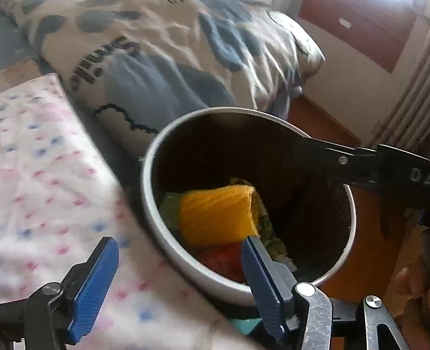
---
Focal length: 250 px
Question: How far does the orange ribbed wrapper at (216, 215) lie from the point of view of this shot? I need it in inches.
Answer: 9.4in.

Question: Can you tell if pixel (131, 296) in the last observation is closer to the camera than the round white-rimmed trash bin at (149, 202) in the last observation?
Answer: Yes.

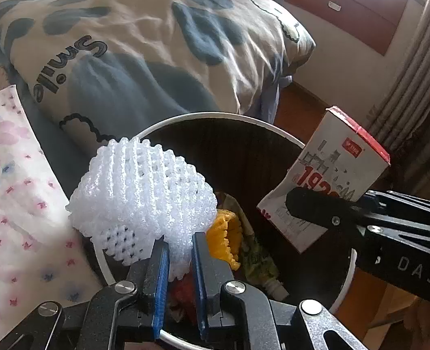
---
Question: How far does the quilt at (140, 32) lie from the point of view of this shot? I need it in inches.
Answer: 13.2in.

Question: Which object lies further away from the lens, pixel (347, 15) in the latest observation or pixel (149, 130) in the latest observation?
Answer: Pixel (347, 15) in the latest observation.

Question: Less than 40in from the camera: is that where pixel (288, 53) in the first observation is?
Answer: Yes.

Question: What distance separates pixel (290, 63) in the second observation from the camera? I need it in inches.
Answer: 18.3in.

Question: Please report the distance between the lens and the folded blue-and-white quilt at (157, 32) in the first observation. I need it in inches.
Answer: 15.3in.

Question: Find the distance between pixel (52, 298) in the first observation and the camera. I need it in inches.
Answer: 2.4in.

